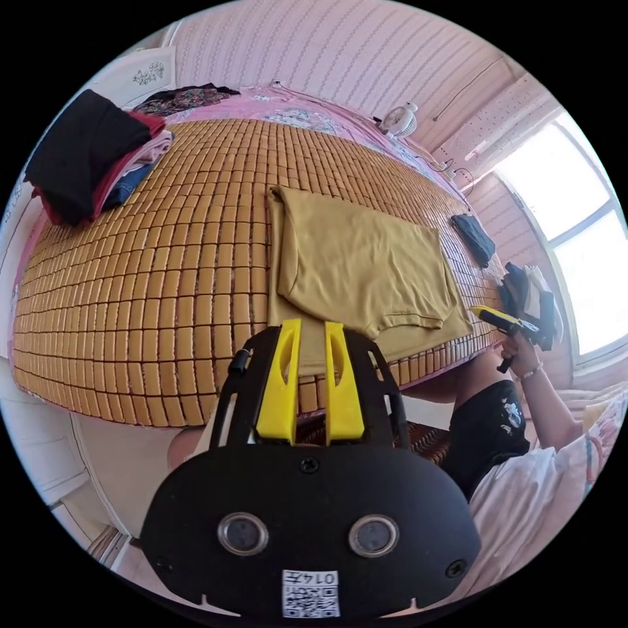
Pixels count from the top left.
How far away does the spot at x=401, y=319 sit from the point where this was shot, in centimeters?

28.9 centimeters

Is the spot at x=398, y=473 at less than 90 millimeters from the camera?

yes

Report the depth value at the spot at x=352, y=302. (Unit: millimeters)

263 millimeters

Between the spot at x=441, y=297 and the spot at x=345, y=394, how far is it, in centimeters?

39.5 centimeters

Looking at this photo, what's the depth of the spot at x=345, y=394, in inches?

2.9 inches

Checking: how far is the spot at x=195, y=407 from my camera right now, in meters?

0.165 meters

